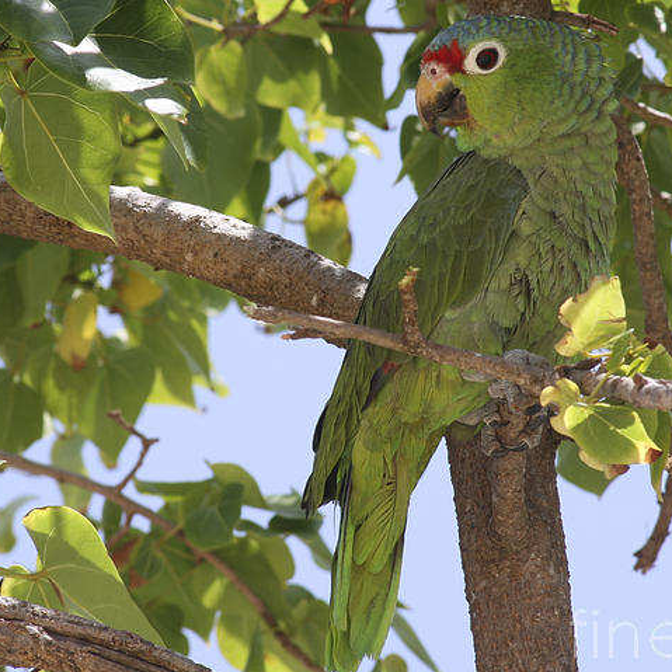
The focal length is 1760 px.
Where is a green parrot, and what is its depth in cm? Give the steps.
Location: (465, 285)
Endpoints: (330, 667), (566, 27)
Span in the image = sqrt((566 - 330)**2 + (667 - 27)**2) = 682 px
True span ~ 32.0 cm
Depth = focal length * true span / span in the image = 1760 * 32.0 / 682 = 82.6 cm
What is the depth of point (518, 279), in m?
0.817
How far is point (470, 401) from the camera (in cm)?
80.3
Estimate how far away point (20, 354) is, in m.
1.011
